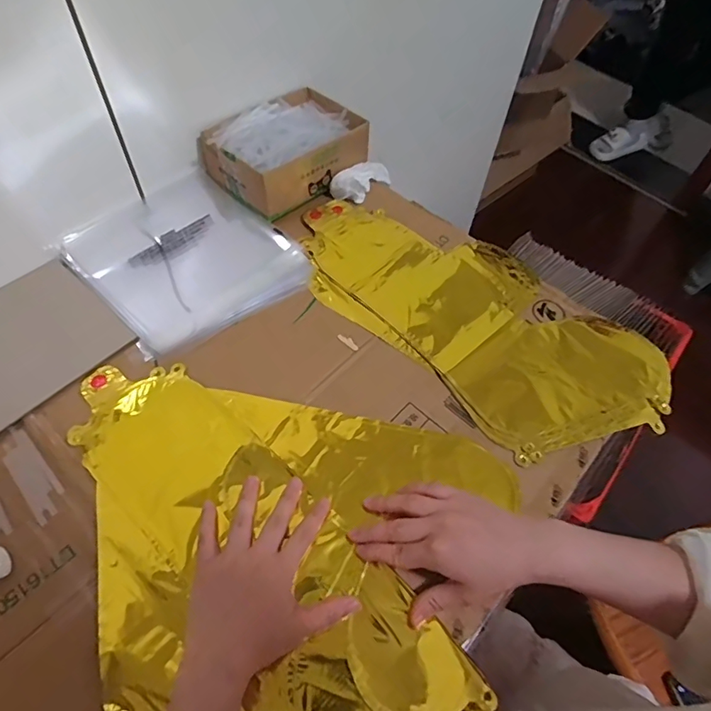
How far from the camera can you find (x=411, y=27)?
1.273m

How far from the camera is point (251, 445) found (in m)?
0.465

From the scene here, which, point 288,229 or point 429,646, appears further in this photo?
point 288,229

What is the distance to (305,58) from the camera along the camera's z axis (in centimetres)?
141.0

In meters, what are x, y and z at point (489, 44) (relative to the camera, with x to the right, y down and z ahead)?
(0.327, -0.757, 1.209)

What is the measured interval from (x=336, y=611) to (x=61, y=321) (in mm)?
463

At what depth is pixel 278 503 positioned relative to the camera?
17.02 inches

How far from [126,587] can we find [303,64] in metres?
1.441

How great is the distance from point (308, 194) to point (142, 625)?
50.5 centimetres

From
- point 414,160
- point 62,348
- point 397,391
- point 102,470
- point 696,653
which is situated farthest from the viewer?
point 414,160

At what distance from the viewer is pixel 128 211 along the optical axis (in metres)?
0.627

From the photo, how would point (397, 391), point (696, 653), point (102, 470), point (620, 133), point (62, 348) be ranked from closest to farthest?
1. point (696, 653)
2. point (102, 470)
3. point (397, 391)
4. point (62, 348)
5. point (620, 133)

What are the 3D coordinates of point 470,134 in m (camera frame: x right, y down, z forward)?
(0.331, -0.638, 1.434)

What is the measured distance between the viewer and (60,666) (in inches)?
14.42

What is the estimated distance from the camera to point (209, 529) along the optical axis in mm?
424

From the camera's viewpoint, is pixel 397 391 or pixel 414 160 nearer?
pixel 397 391

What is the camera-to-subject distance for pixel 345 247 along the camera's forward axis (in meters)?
0.618

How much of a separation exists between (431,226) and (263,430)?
365 mm

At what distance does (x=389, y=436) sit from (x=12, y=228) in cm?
47.1

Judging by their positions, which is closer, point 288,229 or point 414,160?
point 288,229

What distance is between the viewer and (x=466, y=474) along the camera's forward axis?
0.472 meters

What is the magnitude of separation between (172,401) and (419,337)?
267 millimetres

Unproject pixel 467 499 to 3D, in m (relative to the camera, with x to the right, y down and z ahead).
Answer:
(0.095, 0.123, 0.423)
